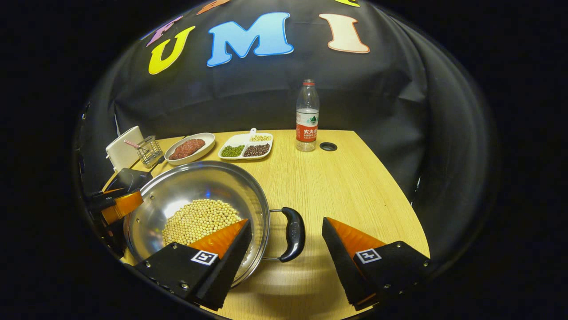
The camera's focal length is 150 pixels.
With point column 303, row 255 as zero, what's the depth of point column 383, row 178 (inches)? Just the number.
4.8

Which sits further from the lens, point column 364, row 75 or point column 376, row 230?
point column 364, row 75

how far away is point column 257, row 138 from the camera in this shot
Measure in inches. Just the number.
18.7

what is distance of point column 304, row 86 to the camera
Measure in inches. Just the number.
12.6

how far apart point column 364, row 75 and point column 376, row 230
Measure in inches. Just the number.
21.9

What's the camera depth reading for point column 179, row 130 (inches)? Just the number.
23.0

